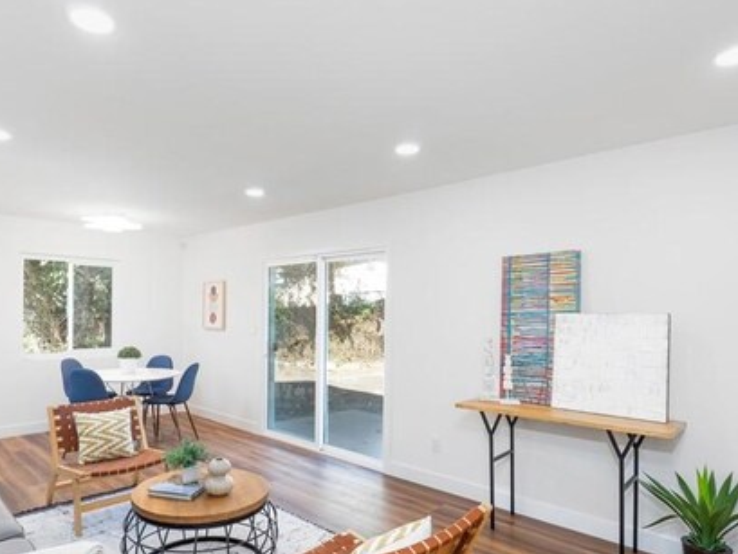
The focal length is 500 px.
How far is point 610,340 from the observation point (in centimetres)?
335

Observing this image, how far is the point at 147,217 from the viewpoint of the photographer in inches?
216

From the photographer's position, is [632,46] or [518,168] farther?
[518,168]

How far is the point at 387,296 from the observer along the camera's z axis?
15.3ft

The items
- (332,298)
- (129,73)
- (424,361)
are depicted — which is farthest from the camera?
(332,298)

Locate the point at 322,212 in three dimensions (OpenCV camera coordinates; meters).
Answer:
(-0.52, -0.67, 5.29)

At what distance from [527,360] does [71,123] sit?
131 inches

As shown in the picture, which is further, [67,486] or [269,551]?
[67,486]

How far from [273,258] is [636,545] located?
4175mm

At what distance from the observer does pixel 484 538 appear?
3.27 meters

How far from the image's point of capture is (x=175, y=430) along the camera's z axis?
566 cm

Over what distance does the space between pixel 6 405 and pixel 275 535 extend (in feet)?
14.1

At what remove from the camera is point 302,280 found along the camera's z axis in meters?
5.52

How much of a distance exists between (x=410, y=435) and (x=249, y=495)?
212 centimetres

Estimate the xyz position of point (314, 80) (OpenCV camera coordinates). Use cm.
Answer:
(-27, -91, 239)

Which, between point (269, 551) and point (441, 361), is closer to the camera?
point (269, 551)

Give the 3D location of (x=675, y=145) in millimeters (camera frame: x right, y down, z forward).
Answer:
(1791, -771, 3314)

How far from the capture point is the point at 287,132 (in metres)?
3.04

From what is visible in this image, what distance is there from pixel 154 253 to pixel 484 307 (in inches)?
185

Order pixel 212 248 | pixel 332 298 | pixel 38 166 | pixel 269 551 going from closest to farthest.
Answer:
pixel 269 551 → pixel 38 166 → pixel 332 298 → pixel 212 248

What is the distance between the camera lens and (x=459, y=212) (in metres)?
4.24

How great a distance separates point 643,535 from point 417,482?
165 cm

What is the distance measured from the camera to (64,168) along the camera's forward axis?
142 inches
